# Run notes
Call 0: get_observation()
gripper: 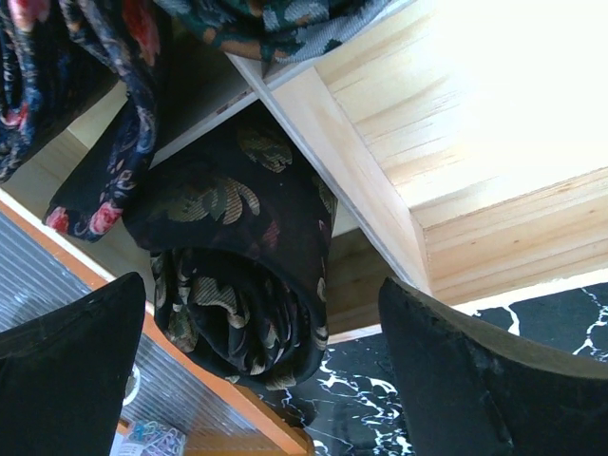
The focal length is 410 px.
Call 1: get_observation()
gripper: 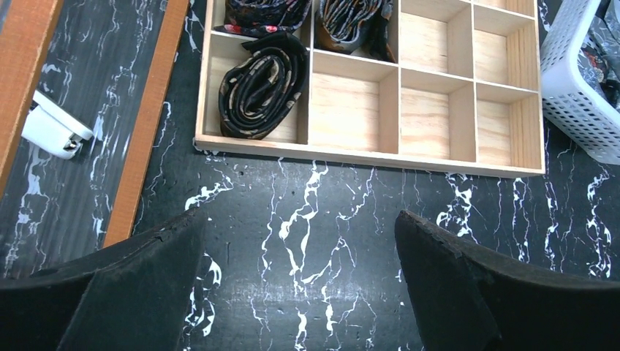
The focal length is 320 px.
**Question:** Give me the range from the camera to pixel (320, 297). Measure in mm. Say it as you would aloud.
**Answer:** three hundred seventy-two millimetres

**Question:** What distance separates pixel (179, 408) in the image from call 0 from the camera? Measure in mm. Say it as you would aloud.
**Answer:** three hundred fifty-four millimetres

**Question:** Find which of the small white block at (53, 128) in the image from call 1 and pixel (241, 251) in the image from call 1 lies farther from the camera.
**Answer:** pixel (241, 251) in the image from call 1

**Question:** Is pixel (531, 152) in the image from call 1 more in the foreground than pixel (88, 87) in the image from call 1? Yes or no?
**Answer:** no

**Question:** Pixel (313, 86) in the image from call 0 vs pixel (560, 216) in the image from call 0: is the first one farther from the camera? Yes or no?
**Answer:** no

